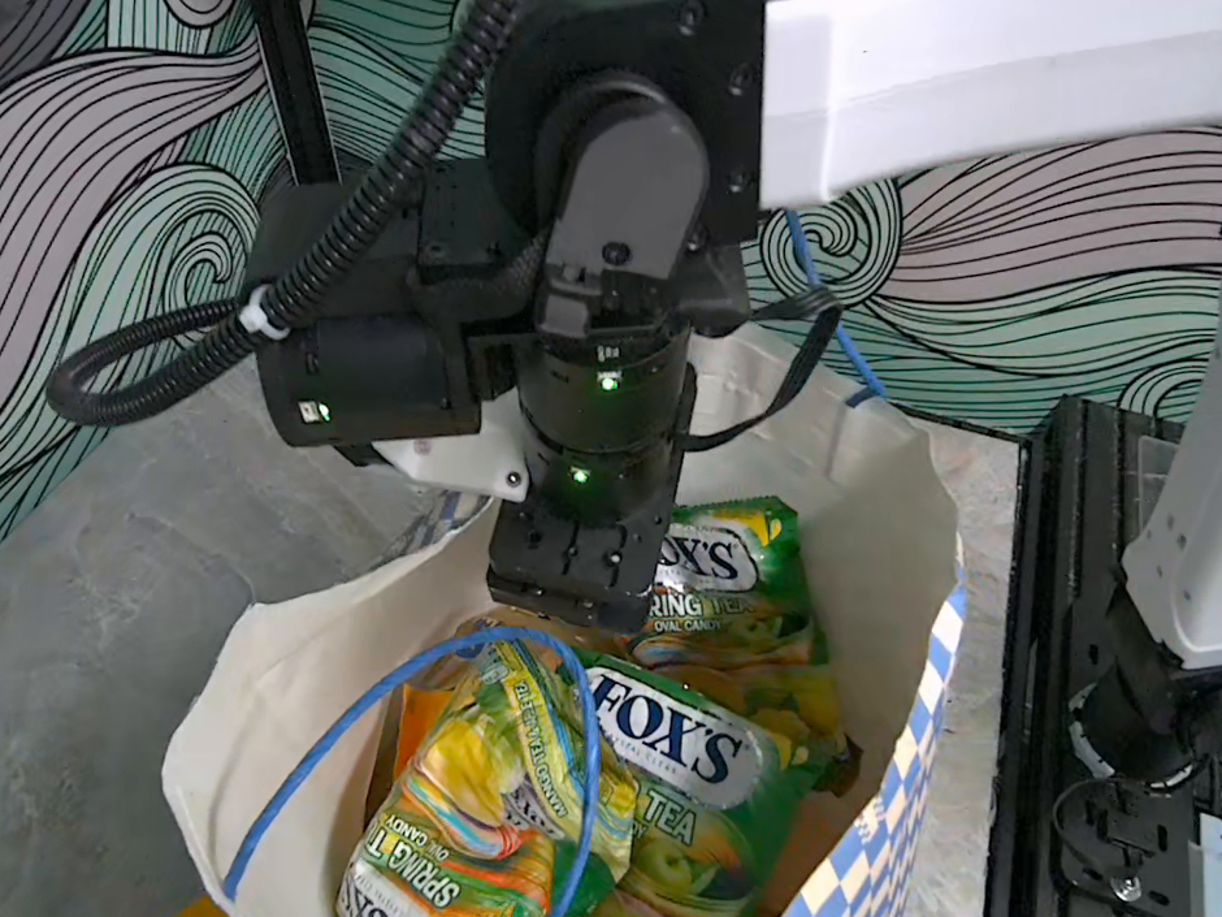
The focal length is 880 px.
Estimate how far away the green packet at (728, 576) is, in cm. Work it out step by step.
Physical size ≈ 8.2 cm
Edges: (727, 502), (730, 665)
Size in pixels = √((730 − 727)² + (665 − 502)²) = 163 px
Depth = focal length × physical size / size in pixels = 880 × 8.2 / 163 = 44.3 cm
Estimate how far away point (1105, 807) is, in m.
0.517
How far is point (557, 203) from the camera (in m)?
0.200
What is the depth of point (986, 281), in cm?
72.1
